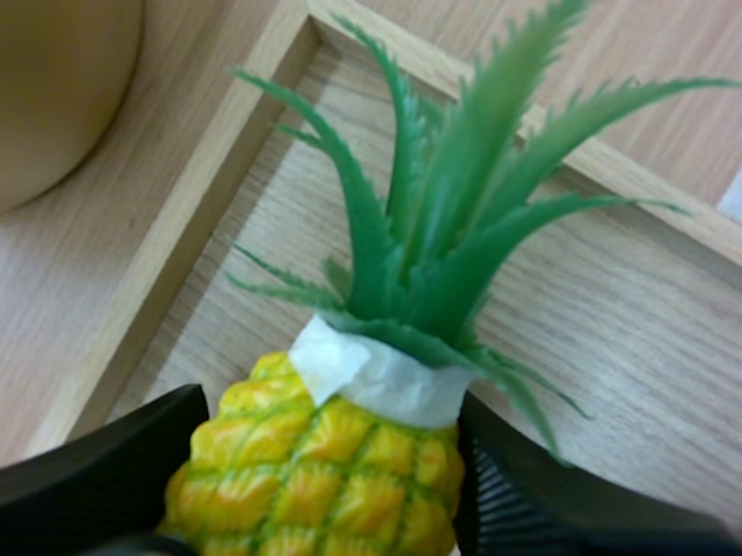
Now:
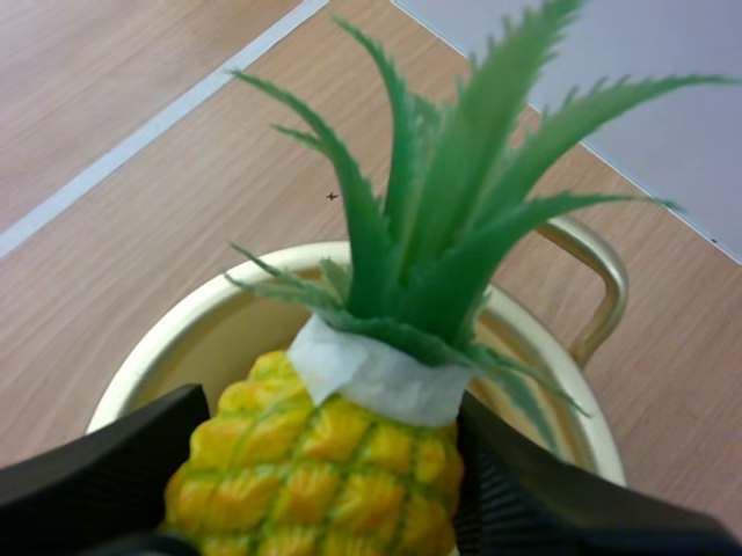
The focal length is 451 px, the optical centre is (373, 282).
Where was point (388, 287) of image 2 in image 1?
moved
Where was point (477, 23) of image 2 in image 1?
out of view
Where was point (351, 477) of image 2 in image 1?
moved
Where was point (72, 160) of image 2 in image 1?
out of view
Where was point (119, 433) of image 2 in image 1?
on the gripper
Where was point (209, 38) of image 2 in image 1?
out of view
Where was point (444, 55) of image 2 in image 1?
out of view
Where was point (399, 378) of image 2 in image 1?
moved
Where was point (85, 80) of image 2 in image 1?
out of view
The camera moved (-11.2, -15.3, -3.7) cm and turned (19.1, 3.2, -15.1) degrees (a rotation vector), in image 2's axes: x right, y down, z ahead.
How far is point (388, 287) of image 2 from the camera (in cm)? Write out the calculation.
In image 1: it moved, so can't triangulate
Depth: about 8.1 cm
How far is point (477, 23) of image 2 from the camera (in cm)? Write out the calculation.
In image 1: out of view, so can't triangulate
Depth: about 23.7 cm
